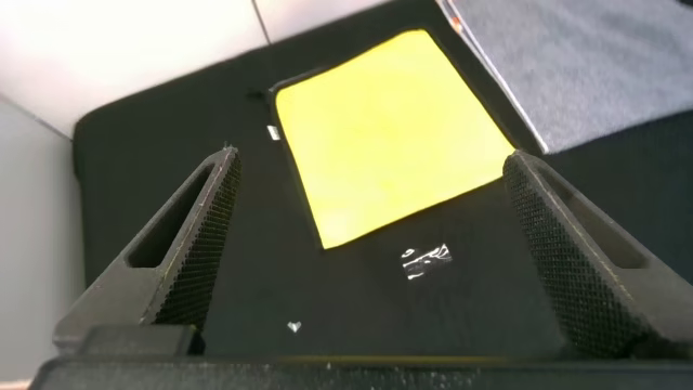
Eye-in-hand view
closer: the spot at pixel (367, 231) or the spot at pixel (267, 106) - The spot at pixel (367, 231)
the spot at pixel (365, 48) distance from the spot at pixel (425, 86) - 0.127m
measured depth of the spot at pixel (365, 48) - 0.572m
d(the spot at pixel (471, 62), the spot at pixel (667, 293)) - 0.537m
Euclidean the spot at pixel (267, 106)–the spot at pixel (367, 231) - 0.260m
